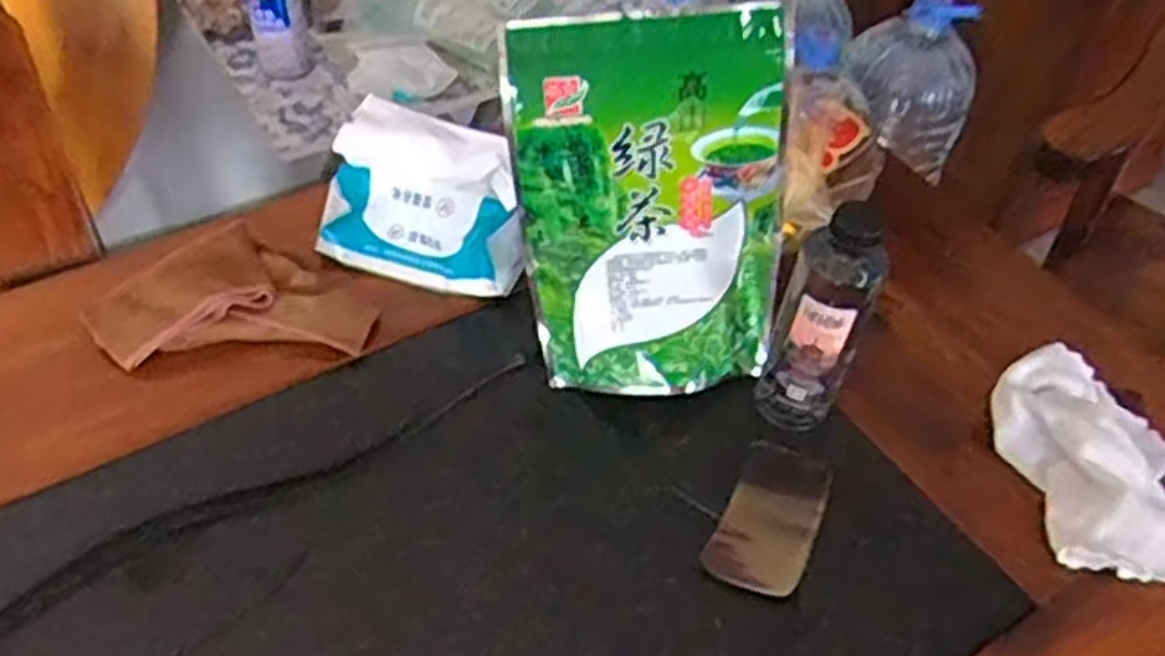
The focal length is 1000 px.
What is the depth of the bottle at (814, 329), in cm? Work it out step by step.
Edges: (866, 200), (787, 430)
True size ≈ 15.5 cm
Size in pixels = √((866 − 787)² + (430 − 200)²) = 243 px
Depth = focal length × true size / size in pixels = 1000 × 15.5 / 243 = 63.8 cm
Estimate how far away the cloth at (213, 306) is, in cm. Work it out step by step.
Edges: (85, 325), (378, 308)
True size ≈ 21.8 cm
Size in pixels = √((378 − 85)² + (325 − 308)²) = 293 px
Depth = focal length × true size / size in pixels = 1000 × 21.8 / 293 = 74.4 cm
